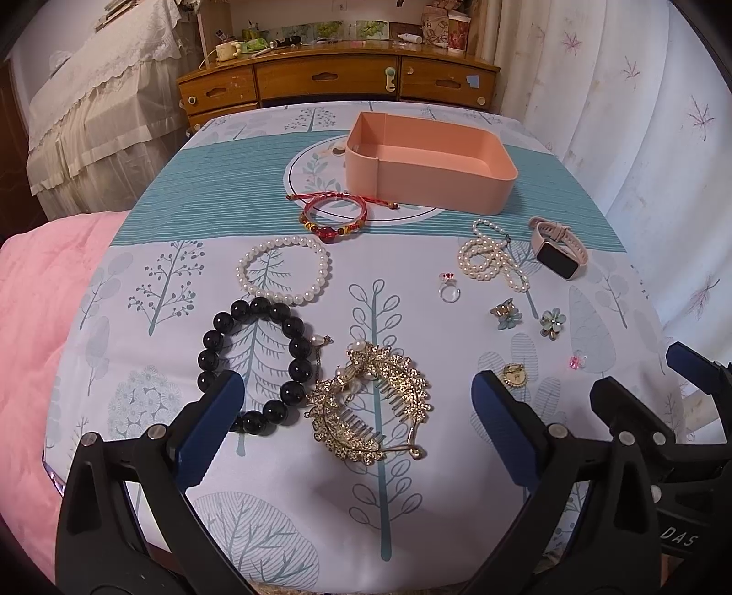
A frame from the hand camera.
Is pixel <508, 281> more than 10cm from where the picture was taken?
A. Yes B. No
A.
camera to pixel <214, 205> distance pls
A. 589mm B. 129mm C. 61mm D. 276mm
D.
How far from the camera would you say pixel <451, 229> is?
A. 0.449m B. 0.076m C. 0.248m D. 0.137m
C.
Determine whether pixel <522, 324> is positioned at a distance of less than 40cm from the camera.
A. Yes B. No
A.
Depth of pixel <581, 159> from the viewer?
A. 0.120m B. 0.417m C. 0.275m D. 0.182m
B.
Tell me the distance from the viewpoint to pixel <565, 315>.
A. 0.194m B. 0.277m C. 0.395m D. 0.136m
A.
